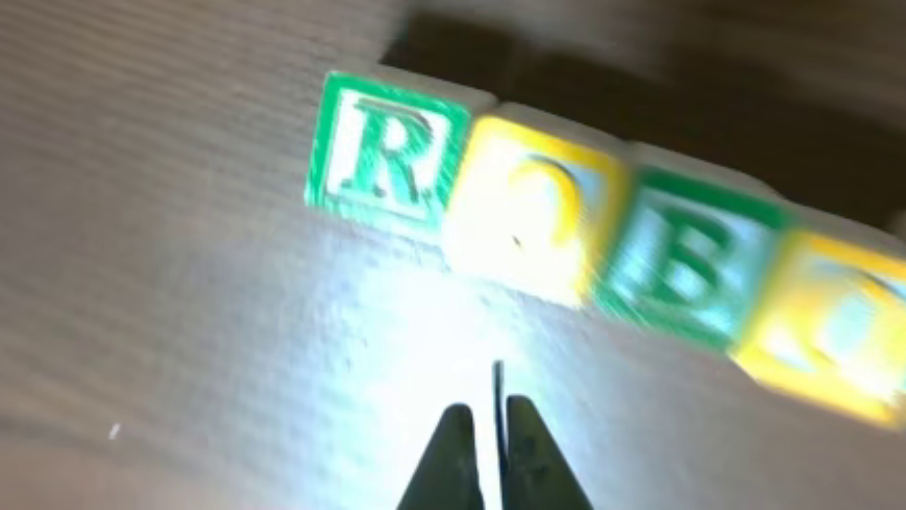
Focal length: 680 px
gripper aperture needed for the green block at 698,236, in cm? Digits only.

2.8

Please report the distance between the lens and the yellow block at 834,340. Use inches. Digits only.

4.9

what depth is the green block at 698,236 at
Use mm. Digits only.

125

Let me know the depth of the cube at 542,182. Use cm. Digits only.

12.8

